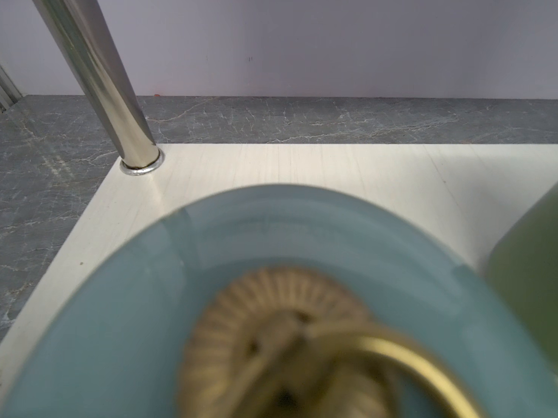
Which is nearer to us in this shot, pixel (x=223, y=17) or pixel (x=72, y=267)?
pixel (x=72, y=267)
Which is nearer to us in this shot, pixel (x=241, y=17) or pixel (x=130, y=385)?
pixel (x=130, y=385)
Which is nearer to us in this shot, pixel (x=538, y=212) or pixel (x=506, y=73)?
pixel (x=538, y=212)
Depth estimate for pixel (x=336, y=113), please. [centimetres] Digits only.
35.8
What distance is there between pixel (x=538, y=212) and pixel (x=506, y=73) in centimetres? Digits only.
40.3
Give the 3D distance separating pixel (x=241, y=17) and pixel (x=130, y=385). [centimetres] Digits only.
38.7
